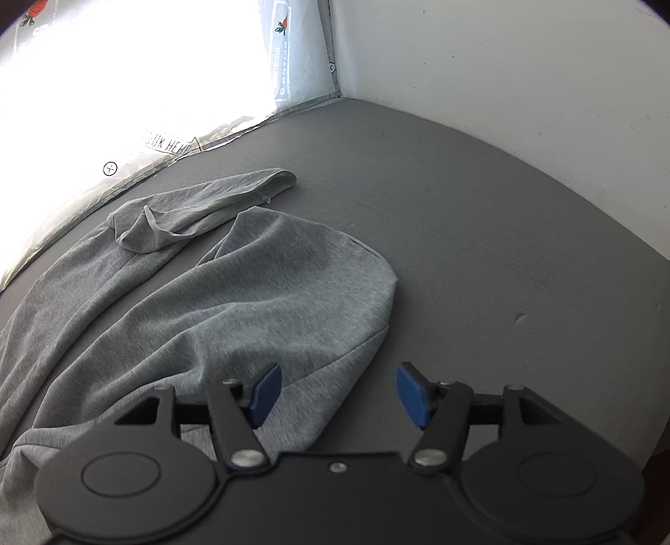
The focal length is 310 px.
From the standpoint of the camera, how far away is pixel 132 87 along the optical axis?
362 mm

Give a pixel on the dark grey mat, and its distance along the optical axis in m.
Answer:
(481,251), 0.292 m

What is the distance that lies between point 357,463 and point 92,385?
0.840 feet

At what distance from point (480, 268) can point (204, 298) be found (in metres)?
0.251

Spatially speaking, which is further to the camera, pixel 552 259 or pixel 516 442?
pixel 552 259

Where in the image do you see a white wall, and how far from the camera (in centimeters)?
(523, 63), 28.8 centimeters

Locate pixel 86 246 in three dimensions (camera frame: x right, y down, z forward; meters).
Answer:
(-0.377, -0.067, 0.344)

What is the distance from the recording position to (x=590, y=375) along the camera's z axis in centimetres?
19.9

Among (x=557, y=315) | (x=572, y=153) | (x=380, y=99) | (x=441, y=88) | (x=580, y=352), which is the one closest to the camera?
(x=580, y=352)

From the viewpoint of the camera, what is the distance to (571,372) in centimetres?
20.4

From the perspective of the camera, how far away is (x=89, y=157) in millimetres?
389

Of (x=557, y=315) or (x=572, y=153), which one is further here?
(x=572, y=153)

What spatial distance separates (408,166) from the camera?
39.8cm

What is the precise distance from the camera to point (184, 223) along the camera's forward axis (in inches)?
13.39

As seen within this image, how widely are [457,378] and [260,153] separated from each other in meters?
0.435

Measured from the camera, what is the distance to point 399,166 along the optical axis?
40.0 cm

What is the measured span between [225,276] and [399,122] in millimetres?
433

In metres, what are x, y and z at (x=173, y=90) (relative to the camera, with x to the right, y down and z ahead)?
(-0.303, -0.362, 0.417)

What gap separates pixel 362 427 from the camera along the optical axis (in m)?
0.199
